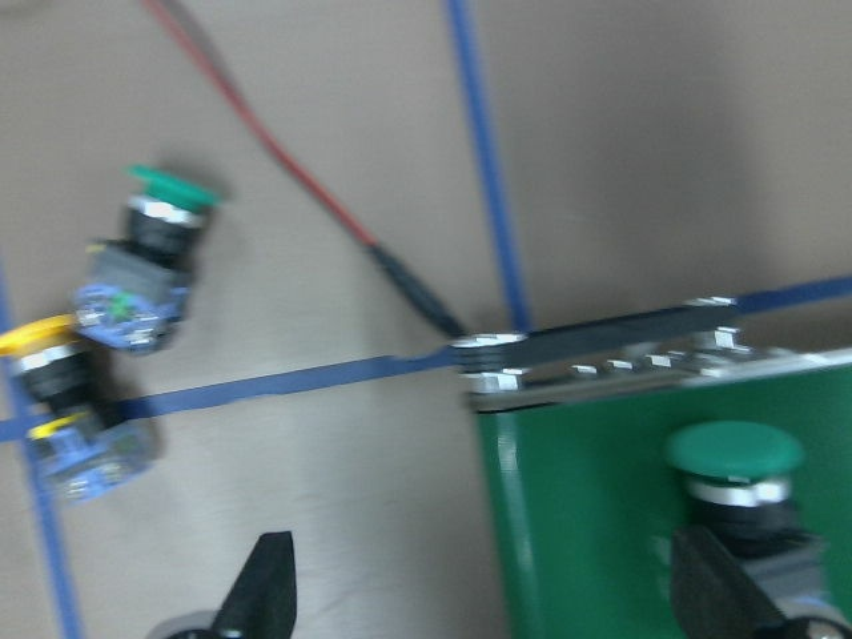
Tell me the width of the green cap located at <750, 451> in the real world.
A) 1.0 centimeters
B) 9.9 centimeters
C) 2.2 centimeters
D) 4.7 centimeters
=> C
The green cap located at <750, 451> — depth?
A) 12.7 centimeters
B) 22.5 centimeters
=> B
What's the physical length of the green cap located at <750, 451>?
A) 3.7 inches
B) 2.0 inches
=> B
